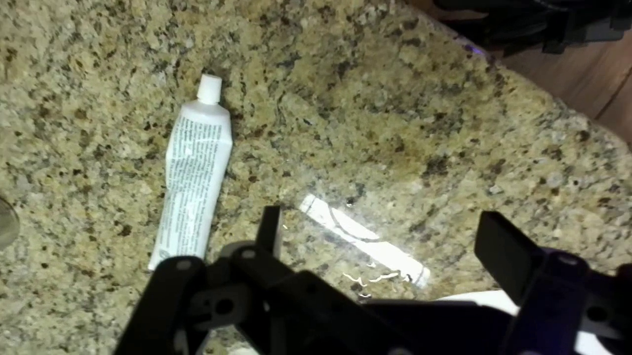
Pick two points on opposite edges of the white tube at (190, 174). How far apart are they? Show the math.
Actual size ~ 4.5 cm
Opposite edges: (165, 169), (222, 182)
Apparent size = sqrt((222 - 165)**2 + (182 - 169)**2) = 58 px
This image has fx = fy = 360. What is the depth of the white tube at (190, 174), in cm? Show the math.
Distance = focal length * actual size / apparent size = 360 * 4.5 / 58 = 27.9 cm
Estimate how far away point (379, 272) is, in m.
0.296
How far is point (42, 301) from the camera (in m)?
0.346
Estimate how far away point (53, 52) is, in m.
0.304
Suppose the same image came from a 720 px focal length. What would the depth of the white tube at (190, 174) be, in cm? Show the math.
Distance = focal length * actual size / apparent size = 720 * 4.5 / 58 = 55.9 cm
